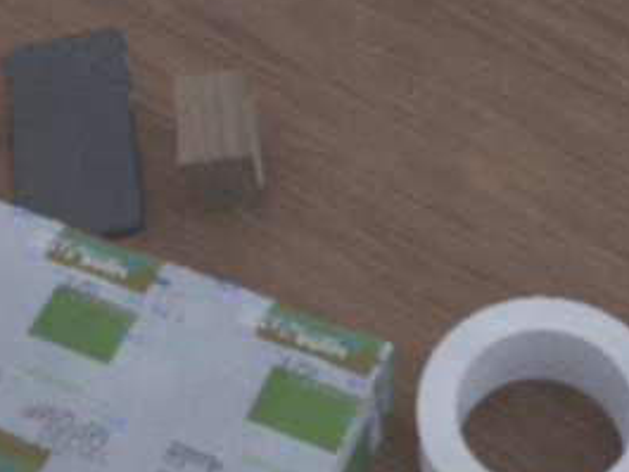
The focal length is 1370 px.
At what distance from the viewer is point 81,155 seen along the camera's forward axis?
28.78 inches

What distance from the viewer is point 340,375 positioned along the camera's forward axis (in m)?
0.59

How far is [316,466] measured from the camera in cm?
56.7

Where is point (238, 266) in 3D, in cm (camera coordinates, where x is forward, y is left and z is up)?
(69.4, 3.8, -1.6)

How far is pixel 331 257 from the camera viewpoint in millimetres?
692

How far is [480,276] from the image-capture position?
0.68m

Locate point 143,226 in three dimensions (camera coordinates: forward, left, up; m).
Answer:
(0.709, 0.088, 0.005)

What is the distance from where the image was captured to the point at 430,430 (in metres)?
0.58

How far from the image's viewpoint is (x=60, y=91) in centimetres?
75.6

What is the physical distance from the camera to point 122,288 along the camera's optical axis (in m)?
0.62

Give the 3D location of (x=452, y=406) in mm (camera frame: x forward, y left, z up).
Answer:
(589, -59, -73)

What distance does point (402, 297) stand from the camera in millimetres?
675
